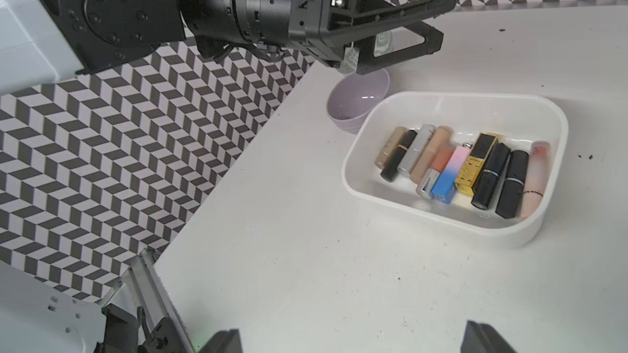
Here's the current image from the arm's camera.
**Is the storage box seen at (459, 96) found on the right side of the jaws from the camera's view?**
yes

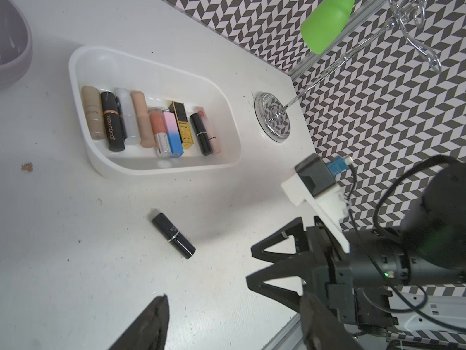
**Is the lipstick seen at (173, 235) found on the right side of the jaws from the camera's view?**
no

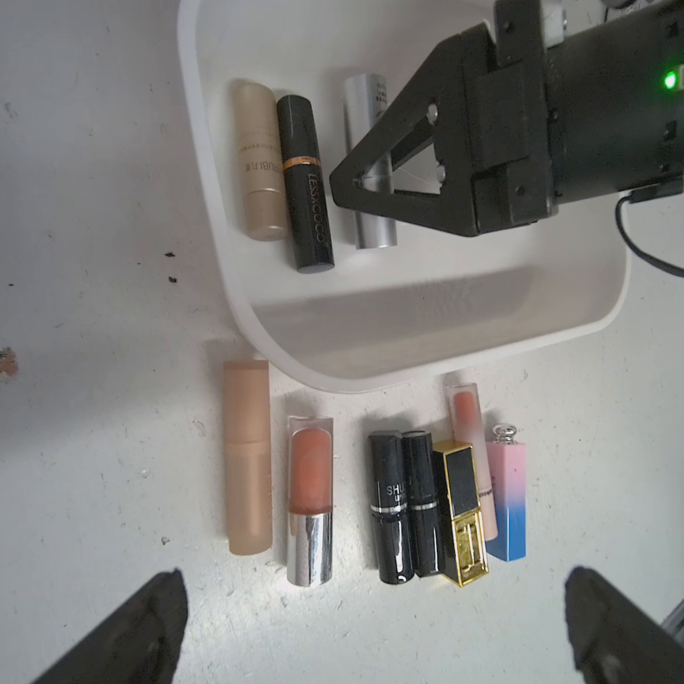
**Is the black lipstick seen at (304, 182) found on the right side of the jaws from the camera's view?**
no

